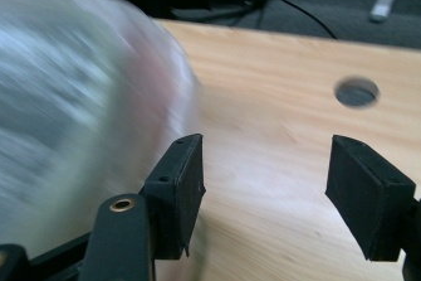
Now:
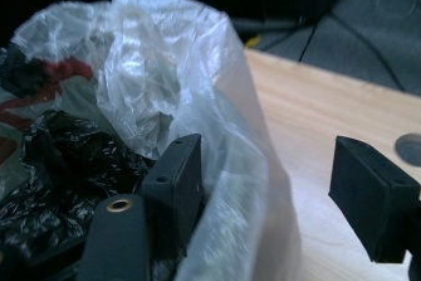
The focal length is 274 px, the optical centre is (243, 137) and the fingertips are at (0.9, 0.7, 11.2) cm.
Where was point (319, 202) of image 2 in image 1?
[265, 158]
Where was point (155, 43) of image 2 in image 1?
out of view
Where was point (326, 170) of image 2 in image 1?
[269, 127]
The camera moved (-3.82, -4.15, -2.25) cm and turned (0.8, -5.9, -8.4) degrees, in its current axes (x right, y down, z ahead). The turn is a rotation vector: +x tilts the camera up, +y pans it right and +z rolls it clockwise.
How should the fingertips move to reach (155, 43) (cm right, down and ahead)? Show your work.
In image 1: out of view, so can't triangulate
Depth by eye ≈ 17.6 cm
Right of the camera = (x − centre x) × depth ÷ focal length = (155 − 243) × 17.6 ÷ 274 = -5.7 cm
Down from the camera = (y − centre y) × depth ÷ focal length = (43 − 137) × 17.6 ÷ 274 = -6.0 cm
Offset = (right, down, depth) − fingertips = (-5.7, -6.0, 17.6) − (0.9, 0.7, 11.2) = (-6.6, -6.7, 6.4) cm
Between the fingers? no
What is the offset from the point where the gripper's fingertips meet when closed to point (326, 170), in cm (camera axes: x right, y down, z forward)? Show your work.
In image 1: (269, 127)
Lens distortion: small
Corrected for the turn = (269, 127) rotated by (-0.8, 5.9, 8.4) degrees = (299, 137)
Parallax in y = 137 − 170 = -33 px
Pixels from centre = 137 − 137 = 0 px
Depth = (focal length × move down − pixels from centre × move ahead) ÷ parallax = (274 × (-4.15) − 0 × (-2.25)) ÷ (-33) = (-1137.1 − 0) ÷ (-33) = -1137.1 ÷ (-33) = 34.5 cm
Right of the camera = (x − centre x) × depth ÷ focal length = (326 − 243) × 34.5 ÷ 274 = 10.5 cm
Down from the camera = (y − centre y) × depth ÷ focal length = (170 − 137) × 34.5 ÷ 274 = 4.2 cm
Offset = (right, down, depth) − fingertips = (10.5, 4.2, 34.5) − (0.9, 0.7, 11.2) = (9.6, 3.5, 23.3) cm
Between the fingers? no
